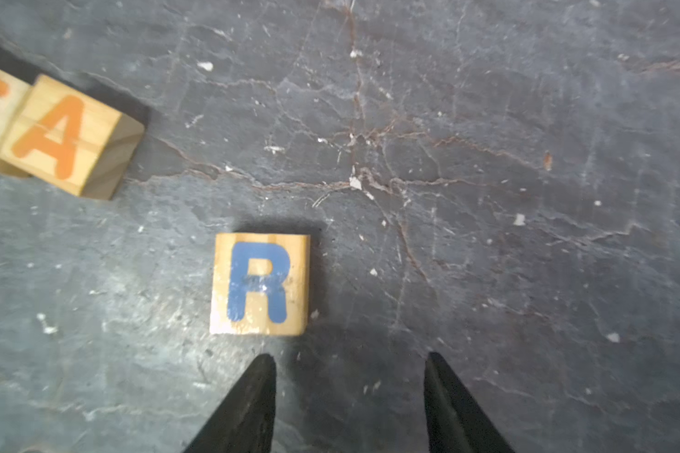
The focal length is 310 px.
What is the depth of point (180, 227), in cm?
11.4
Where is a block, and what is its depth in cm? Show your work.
Location: (261, 264)
Endpoints: (213, 282), (308, 285)
Size in the image = √((308 − 213)² + (285 − 282)²) = 95 px
True size ≈ 3.0 cm
Distance = focal length × true size ÷ size in the image = 310 × 3.0 ÷ 95 = 9.8 cm
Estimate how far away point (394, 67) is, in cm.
12.3
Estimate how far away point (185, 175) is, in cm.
11.6
